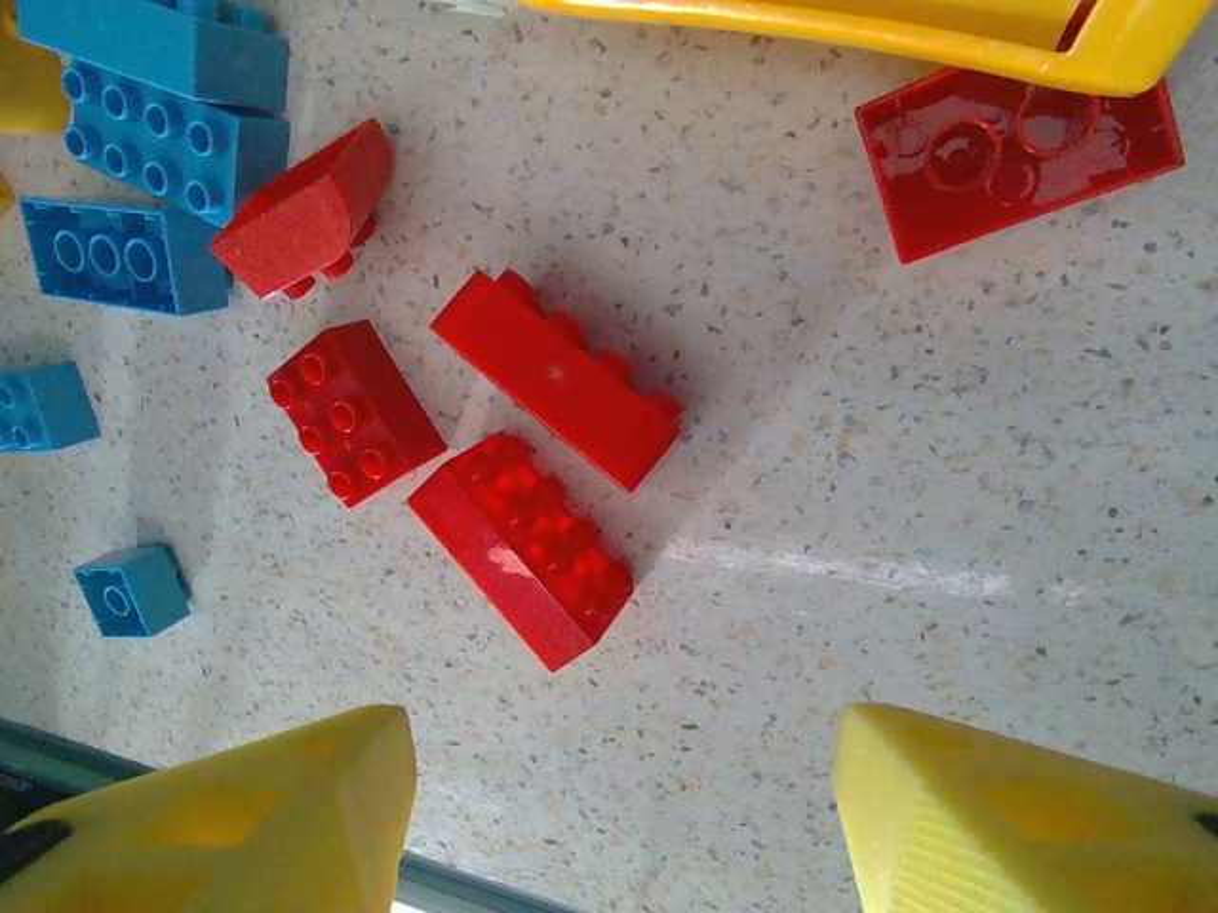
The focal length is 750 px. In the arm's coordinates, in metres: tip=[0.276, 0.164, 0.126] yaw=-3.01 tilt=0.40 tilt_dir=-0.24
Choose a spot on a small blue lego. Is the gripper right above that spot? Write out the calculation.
Small blue lego: pixel (141, 257)
Where the gripper would land: (782, 465)
Gap right in the picture ≈ -0.199 m
Gap up in the picture ≈ 0.053 m
Picture right, in the arm's axes = (cos(yaw), sin(yaw)) = (cos(-3.01), sin(-3.01)) = (-0.991, -0.131)
Picture up, in the arm's axes = (-sin(yaw), cos(yaw)) = (0.131, -0.991)
Move = gap right × picture right + gap up × picture up = -0.199 × (-0.991, -0.131) + 0.053 × (0.131, -0.991) = (0.204, -0.026) m
New position = tip + move = (0.276, 0.164) + (0.204, -0.026) = (0.480, 0.138) m
Distance to move = √(0.204² + (-0.026)²) = 0.206 m
Lined up (within 0.02 m)? 0.206 ≥ 0.02, so no
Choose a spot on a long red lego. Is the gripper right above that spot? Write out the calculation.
Long red lego: pixel (501, 514)
Where the gripper would land: (782, 465)
Gap right in the picture ≈ -0.070 m
Gap up in the picture ≈ -0.014 m
Picture right, in the arm's axes = (cos(yaw), sin(yaw)) = (cos(-3.01), sin(-3.01)) = (-0.991, -0.131)
Picture up, in the arm's axes = (-sin(yaw), cos(yaw)) = (0.131, -0.991)
Move = gap right × picture right + gap up × picture up = -0.070 × (-0.991, -0.131) + (-0.014) × (0.131, -0.991) = (0.068, 0.023) m
New position = tip + move = (0.276, 0.164) + (0.068, 0.023) = (0.344, 0.187) m
Distance to move = √(0.068² + 0.023²) = 0.072 m
Lined up (within 0.02 m)? 0.072 ≥ 0.02, so no
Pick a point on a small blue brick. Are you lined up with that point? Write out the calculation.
Small blue brick: pixel (134, 588)
Where the gripper would land: (782, 465)
Gap right in the picture ≈ -0.241 m
Gap up in the picture ≈ -0.071 m
Picture right, in the arm's axes = (cos(yaw), sin(yaw)) = (cos(-3.01), sin(-3.01)) = (-0.991, -0.131)
Picture up, in the arm's axes = (-sin(yaw), cos(yaw)) = (0.131, -0.991)
Move = gap right × picture right + gap up × picture up = -0.241 × (-0.991, -0.131) + (-0.071) × (0.131, -0.991) = (0.230, 0.102) m
New position = tip + move = (0.276, 0.164) + (0.230, 0.102) = (0.506, 0.266) m
Distance to move = √(0.230² + 0.102²) = 0.252 m
Lined up (within 0.02 m)? 0.252 ≥ 0.02, so no
